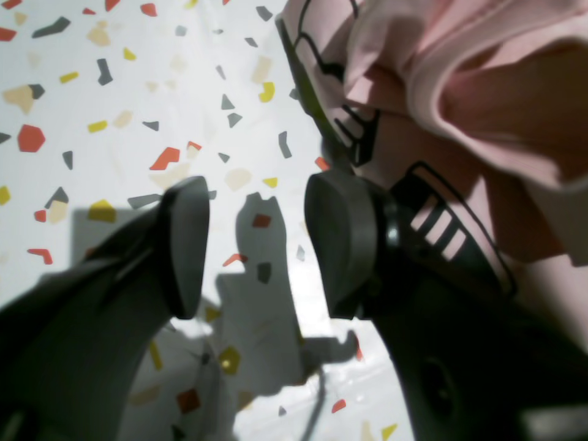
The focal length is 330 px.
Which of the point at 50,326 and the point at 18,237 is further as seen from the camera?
the point at 18,237

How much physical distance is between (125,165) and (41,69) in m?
0.07

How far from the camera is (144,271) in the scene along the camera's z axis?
0.08m

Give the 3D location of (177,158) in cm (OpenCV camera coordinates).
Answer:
(-5.7, -3.0, 15.9)

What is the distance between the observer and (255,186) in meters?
0.16

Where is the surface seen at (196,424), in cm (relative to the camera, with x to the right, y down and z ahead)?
(-4.2, 8.9, 14.1)

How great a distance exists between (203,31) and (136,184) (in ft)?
0.29

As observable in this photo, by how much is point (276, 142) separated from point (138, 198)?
7.2 cm

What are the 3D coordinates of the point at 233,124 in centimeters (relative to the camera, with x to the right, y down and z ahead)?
(-3.1, -4.9, 16.7)

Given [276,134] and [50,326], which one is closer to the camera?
[50,326]

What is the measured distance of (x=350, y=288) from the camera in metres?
0.08

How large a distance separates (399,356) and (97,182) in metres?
0.15

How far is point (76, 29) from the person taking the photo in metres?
0.16

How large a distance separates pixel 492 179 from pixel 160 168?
0.15 meters

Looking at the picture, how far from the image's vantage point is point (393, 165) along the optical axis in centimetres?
15.9

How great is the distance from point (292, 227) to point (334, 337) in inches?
2.17

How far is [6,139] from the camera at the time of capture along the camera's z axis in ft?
0.49

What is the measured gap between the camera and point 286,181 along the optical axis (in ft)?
0.54

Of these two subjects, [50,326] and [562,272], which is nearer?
[50,326]

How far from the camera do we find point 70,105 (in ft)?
0.51

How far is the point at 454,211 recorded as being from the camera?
0.15m
